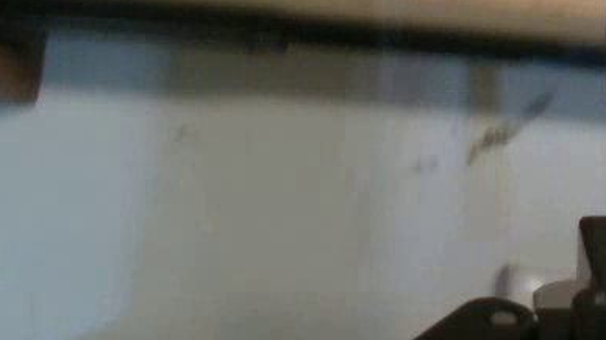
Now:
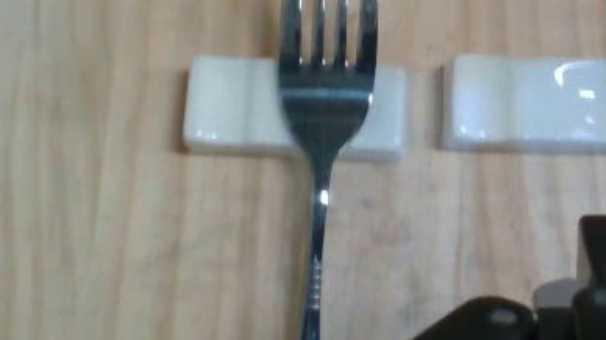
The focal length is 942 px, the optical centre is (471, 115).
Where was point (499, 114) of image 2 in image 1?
out of view
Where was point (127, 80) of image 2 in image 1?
out of view
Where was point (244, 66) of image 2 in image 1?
out of view
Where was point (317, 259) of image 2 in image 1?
out of view
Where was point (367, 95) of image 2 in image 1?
out of view
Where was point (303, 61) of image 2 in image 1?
out of view
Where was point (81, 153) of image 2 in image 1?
out of view
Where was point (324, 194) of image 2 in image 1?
out of view
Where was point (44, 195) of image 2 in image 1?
out of view
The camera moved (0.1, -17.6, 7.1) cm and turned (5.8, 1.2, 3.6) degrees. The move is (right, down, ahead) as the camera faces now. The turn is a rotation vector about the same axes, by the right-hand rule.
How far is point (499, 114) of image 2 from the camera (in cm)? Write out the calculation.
Same point in image 1: out of view, so can't triangulate
Depth by eye ≈ 32.8 cm
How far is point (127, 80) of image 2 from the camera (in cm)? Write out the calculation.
Same point in image 1: out of view, so can't triangulate
Depth by eye ≈ 33.2 cm
